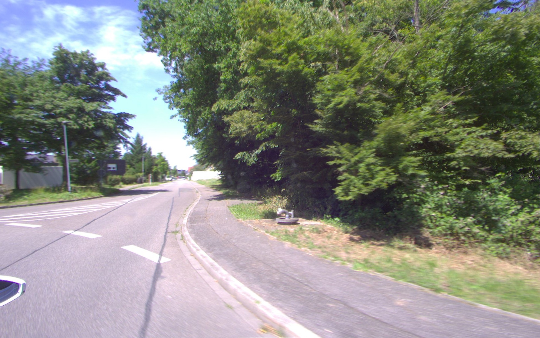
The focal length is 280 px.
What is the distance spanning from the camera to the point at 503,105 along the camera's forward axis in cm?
719

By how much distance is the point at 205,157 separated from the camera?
28581 mm

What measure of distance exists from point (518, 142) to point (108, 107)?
77.1 ft

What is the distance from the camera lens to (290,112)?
904 centimetres

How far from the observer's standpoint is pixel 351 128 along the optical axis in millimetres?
7303

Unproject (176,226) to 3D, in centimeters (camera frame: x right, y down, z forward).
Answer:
(-288, 152, 843)

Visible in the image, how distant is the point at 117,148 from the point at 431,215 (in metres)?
76.0

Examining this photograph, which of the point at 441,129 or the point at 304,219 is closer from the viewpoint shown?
the point at 441,129

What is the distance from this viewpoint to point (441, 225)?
21.2ft

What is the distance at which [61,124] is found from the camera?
2021 centimetres

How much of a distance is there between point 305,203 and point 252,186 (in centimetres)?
907

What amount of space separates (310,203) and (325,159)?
1.94m

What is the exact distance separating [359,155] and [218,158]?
2103 cm

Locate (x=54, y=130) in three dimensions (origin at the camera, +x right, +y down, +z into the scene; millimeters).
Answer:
(-16911, -3253, 21596)

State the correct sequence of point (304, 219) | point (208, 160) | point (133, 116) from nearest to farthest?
point (304, 219) → point (133, 116) → point (208, 160)

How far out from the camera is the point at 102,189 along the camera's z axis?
23.2 meters

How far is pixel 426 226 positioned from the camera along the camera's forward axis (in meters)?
6.38

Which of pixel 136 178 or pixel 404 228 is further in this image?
pixel 136 178

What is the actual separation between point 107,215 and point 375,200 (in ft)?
32.2

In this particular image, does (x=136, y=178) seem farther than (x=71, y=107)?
Yes

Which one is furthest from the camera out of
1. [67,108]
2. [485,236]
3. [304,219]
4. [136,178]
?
[136,178]

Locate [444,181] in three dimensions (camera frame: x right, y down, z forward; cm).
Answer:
(464, 19, 735)

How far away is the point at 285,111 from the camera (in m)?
8.16
